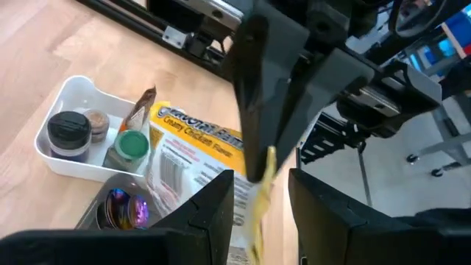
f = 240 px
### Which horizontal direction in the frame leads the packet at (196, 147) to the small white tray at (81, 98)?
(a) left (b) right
(a)

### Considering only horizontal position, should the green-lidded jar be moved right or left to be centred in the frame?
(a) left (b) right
(b)

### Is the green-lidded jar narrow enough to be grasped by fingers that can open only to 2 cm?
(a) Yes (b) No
(b)

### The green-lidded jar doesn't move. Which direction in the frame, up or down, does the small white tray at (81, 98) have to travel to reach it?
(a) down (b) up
(a)

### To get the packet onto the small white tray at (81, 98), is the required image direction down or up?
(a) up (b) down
(a)

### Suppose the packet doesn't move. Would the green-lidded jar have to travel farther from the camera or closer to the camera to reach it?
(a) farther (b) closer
(b)

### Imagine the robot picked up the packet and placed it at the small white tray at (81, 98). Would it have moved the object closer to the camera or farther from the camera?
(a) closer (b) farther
(b)

